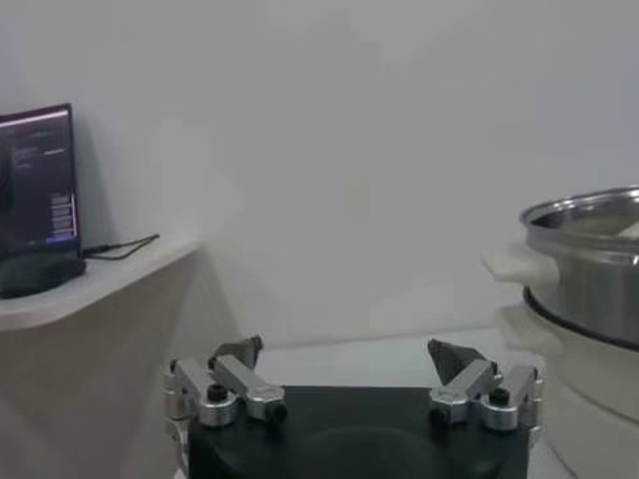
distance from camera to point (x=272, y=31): 26.6 inches.
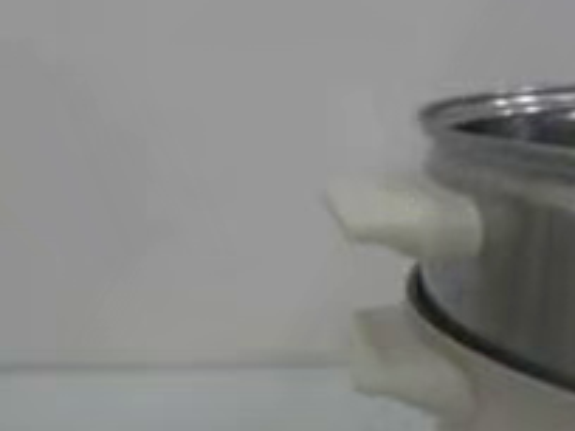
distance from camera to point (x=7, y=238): 26.6 inches.
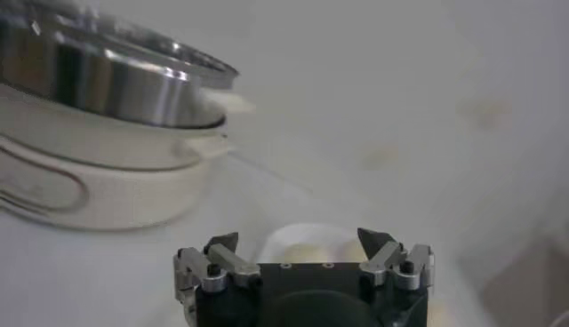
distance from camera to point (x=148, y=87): 11.4 inches.
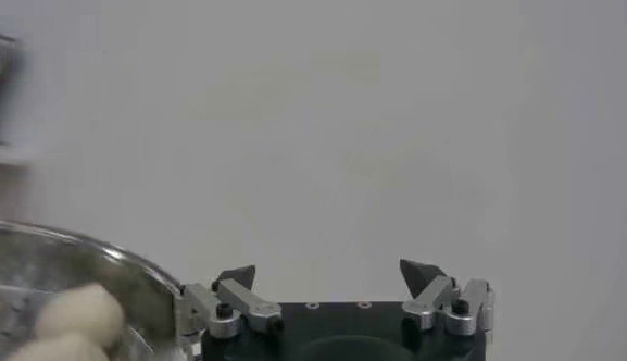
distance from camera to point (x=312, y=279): 21.4 inches.
